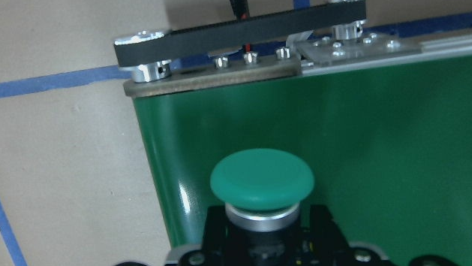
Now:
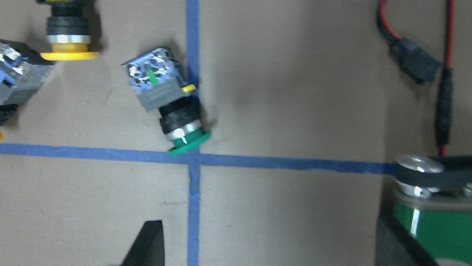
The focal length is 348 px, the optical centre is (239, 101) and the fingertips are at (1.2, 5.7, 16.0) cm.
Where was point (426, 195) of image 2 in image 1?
[157, 76]
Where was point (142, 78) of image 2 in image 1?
out of view
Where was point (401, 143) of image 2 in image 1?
[190, 22]
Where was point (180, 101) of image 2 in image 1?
out of view
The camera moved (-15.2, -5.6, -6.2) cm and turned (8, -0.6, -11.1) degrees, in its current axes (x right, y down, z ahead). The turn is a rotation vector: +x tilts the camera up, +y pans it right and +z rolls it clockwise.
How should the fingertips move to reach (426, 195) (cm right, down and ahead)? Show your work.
Match in image 1: (157, 76)
Lens distortion: small
With the camera's turn undone = (157, 76) rotated by (-8, 0.6, 11.1) degrees = (163, 109)
Shift in x = 163 - 426 = -263 px
Pixels from centre = 163 - 239 = -76 px
Depth = (focal length × move right - pixels from centre × move ahead) / shift = (348 × (-15.2) - (-76) × (-6.2)) / (-263) = (-5289.6 - 471.2) / (-263) = -5760.8 / (-263) = 21.9 cm
Right of the camera = (x - centre x) × depth / focal length = (426 - 239) × 21.9 / 348 = 11.8 cm
Down from the camera = (y - centre y) × depth / focal length = (195 - 101) × 21.9 / 348 = 5.9 cm
From the fingertips = (right, down, depth) - fingertips = (11.8, 5.9, 21.9) - (1.2, 5.7, 16.0) = (10.6, 0.2, 5.9) cm
Between the fingers? no
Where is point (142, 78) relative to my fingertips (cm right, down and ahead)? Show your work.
Match in image 1: out of view, so can't triangulate
Estimated depth ≈ 25.3 cm
Right of the camera = (x - centre x) × depth / focal length = (142 - 239) × 25.3 / 348 = -7.1 cm
Down from the camera = (y - centre y) × depth / focal length = (78 - 101) × 25.3 / 348 = -1.7 cm
From the fingertips = (right, down, depth) - fingertips = (-7.1, -1.7, 25.3) - (1.2, 5.7, 16.0) = (-8.3, -7.4, 9.3) cm
Between the fingers? no
